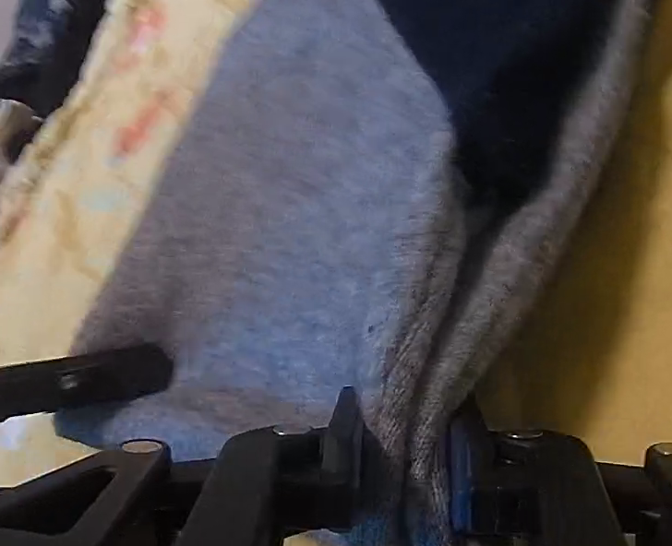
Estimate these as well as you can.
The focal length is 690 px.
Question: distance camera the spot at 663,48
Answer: Looking through the camera, the spot at 663,48 is about 181 mm away.

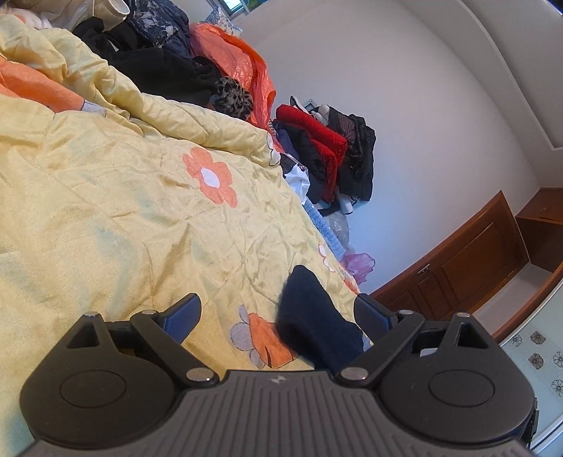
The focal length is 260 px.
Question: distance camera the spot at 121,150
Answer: Looking through the camera, the spot at 121,150 is about 174 mm away.

